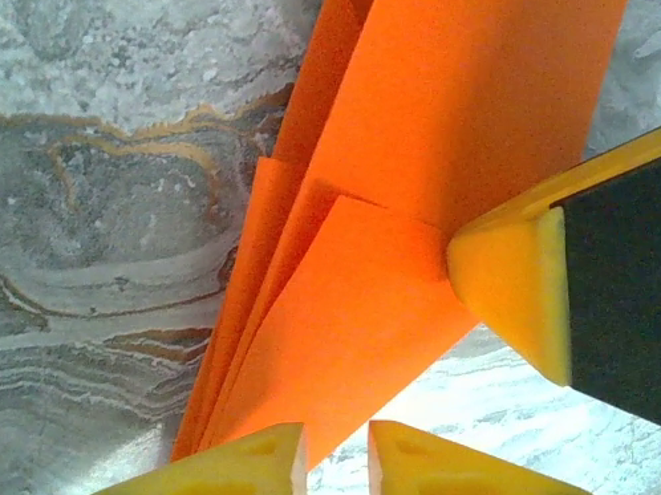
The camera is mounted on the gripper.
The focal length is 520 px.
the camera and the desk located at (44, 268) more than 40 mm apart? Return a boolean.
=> true
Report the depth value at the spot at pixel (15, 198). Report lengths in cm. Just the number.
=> 8.3
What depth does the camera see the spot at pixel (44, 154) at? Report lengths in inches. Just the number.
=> 3.3
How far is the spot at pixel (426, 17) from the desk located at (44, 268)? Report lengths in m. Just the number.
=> 0.083
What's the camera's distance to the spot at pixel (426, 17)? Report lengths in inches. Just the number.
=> 3.9
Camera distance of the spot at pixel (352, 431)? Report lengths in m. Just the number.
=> 0.115
